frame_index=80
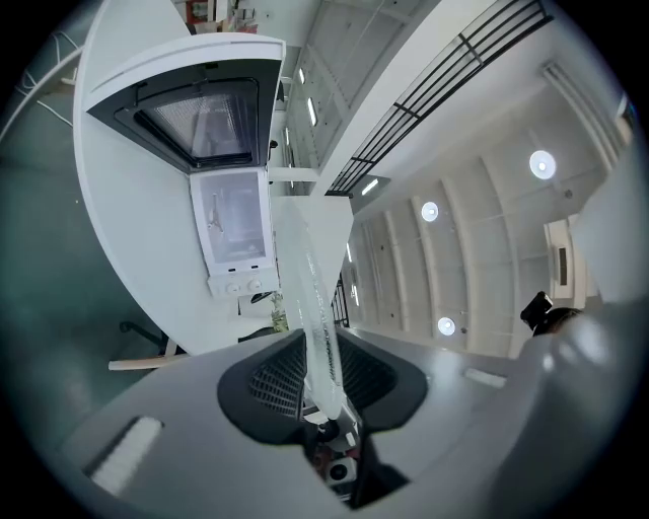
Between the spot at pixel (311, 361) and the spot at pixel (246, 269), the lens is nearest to the spot at pixel (311, 361).
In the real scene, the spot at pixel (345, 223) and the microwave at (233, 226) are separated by 3.927 m, point to point.
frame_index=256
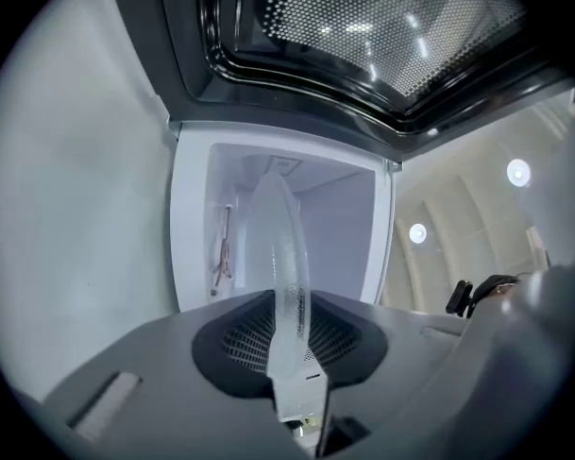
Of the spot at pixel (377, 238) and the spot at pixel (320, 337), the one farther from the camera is the spot at pixel (377, 238).
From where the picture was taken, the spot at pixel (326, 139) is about 0.119 m away.
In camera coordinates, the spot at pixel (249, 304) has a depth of 0.087 m.
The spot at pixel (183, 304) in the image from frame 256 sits 0.113 m from the camera.
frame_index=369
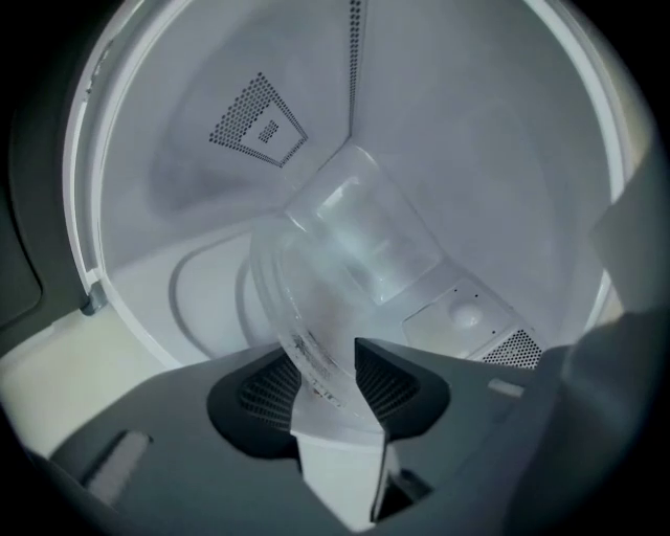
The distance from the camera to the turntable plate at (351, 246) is 0.279 m.
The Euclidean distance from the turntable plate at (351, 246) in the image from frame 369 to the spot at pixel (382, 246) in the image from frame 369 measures 0.055 m.
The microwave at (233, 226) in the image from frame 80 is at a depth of 0.438 m.
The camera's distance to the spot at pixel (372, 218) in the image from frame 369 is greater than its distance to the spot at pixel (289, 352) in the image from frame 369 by 0.172 m.
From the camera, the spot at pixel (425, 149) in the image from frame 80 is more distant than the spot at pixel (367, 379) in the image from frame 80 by 2.411 m.
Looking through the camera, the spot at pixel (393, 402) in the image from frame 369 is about 0.060 m away.
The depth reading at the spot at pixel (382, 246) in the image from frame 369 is 0.269 m.
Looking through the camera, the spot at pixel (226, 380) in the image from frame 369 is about 0.049 m away.
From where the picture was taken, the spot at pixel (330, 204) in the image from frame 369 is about 0.252 m away.
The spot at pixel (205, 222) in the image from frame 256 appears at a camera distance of 0.113 m.
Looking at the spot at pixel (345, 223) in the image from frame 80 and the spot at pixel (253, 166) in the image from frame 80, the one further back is the spot at pixel (345, 223) in the image from frame 80.
